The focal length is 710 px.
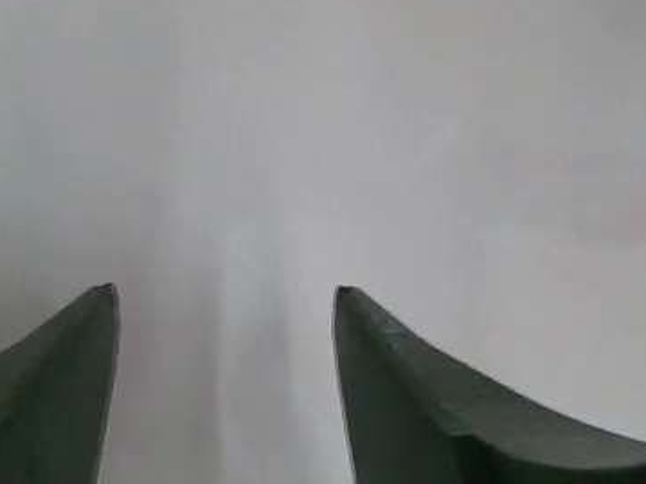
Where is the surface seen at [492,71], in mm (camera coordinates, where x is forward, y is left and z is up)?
(229, -52, 54)

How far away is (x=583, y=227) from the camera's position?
247 mm

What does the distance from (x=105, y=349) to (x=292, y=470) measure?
0.12 metres

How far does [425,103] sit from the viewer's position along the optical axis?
0.23 m

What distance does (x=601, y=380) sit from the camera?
265 mm

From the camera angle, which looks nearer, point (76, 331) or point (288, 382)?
point (76, 331)

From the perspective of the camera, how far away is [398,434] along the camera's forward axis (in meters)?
0.09

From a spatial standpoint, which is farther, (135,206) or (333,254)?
(333,254)

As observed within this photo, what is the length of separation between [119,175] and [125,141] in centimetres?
1.0

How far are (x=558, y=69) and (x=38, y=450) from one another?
20.3 cm

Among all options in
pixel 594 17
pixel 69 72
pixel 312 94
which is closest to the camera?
pixel 69 72

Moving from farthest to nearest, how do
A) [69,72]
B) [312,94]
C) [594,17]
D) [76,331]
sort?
[594,17], [312,94], [69,72], [76,331]

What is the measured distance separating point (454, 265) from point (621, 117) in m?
0.07

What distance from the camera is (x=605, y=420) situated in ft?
0.89

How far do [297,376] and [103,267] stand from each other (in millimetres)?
72

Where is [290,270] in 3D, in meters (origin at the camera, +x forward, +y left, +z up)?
(0.223, 0.011, -0.009)

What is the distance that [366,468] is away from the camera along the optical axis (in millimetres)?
117

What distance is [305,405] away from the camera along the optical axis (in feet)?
0.77

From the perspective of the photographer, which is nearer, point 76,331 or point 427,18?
point 76,331

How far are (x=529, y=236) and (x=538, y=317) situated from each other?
0.03m

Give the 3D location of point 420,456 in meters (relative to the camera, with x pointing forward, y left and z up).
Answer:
(0.084, -0.011, -0.025)

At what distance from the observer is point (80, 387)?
109mm

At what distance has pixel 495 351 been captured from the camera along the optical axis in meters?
0.25
